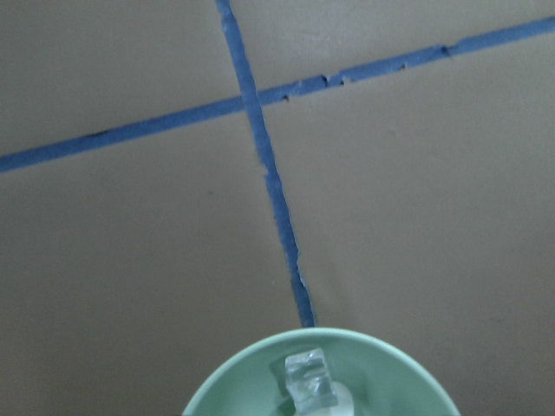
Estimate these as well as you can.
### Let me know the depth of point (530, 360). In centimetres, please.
26.7 centimetres

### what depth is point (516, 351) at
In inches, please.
10.5 inches

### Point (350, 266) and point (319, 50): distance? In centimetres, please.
15.4 centimetres

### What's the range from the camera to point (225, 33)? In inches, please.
11.2 inches

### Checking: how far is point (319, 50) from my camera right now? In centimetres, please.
28.6 centimetres

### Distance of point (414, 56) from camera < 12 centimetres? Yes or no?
no

